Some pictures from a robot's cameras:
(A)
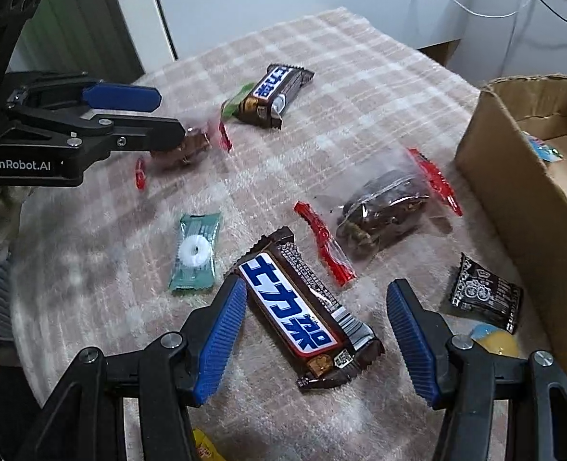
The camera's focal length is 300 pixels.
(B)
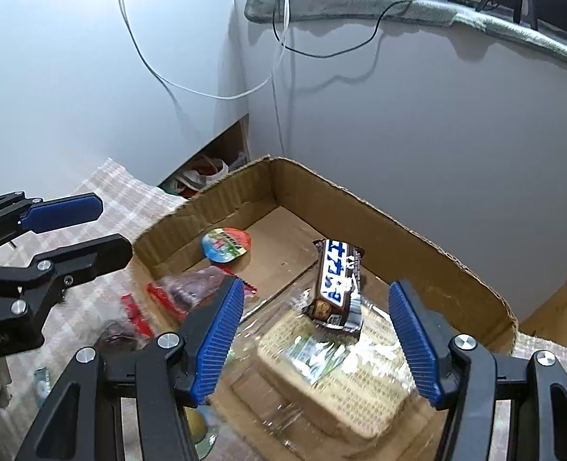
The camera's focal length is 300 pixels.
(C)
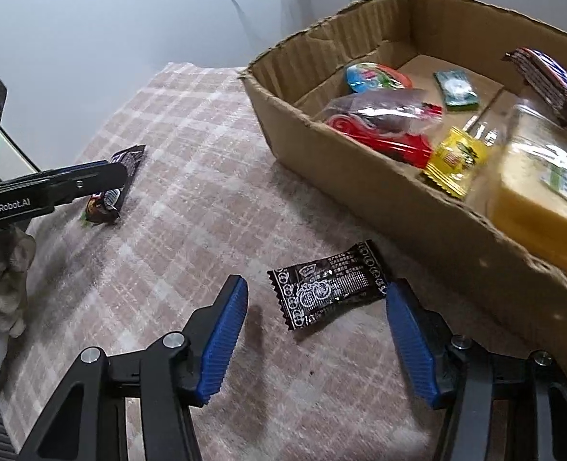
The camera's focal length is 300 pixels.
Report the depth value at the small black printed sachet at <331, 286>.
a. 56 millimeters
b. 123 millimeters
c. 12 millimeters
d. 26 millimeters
b
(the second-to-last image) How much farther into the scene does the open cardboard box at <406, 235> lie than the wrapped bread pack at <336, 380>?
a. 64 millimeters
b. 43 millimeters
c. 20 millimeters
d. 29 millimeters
b
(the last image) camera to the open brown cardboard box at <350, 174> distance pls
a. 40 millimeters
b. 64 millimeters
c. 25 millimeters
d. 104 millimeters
d
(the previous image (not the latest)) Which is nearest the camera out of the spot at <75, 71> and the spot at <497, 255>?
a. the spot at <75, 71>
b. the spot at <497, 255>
a
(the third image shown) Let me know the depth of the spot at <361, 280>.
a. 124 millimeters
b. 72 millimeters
a
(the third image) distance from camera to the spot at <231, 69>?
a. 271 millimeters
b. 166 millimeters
a
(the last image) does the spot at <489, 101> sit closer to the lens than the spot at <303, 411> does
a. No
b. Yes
a
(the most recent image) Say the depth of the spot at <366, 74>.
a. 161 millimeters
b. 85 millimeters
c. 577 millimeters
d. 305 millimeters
a
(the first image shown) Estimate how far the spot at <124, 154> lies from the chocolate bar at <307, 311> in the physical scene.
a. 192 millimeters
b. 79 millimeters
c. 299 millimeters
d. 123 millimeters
a
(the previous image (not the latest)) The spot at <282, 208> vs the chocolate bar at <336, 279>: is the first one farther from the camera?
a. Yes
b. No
a
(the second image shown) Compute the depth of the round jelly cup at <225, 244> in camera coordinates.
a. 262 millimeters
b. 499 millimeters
a
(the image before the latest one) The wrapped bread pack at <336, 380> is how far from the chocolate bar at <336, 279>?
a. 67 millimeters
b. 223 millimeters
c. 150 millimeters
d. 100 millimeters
a
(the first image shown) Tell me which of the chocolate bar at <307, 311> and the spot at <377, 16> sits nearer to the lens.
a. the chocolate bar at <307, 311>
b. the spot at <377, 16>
a
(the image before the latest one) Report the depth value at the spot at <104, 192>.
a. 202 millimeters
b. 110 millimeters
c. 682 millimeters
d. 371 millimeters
d
